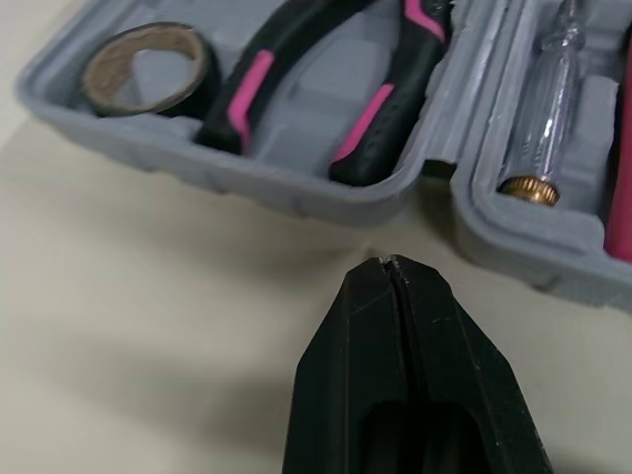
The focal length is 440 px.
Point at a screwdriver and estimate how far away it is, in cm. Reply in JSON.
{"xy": [541, 128], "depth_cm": 11.3}
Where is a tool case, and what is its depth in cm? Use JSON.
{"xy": [551, 249], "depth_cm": 9.2}
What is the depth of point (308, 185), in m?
0.107
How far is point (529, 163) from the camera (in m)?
0.107
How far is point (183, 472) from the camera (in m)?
0.092
